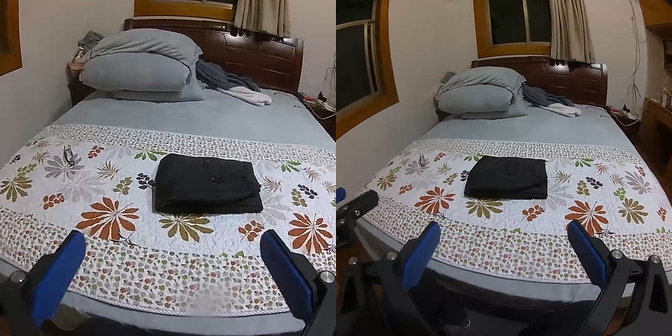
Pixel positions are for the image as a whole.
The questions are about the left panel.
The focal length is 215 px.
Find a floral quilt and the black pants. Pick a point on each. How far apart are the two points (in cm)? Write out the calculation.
Floral quilt: pixel (109, 251), depth ≈ 50.3 cm
Black pants: pixel (207, 185), depth ≈ 64.6 cm
Difference in the image plane ≈ 31.2 cm
Depth difference = 64.6 - 50.3 = 14.3 cm
Total distance = √(difference in the image plane² + depth difference²) = √(31.2² + 14.3²) = 34.3 cm
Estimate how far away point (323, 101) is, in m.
1.881
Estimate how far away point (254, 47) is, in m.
1.765
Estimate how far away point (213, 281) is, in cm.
46.0
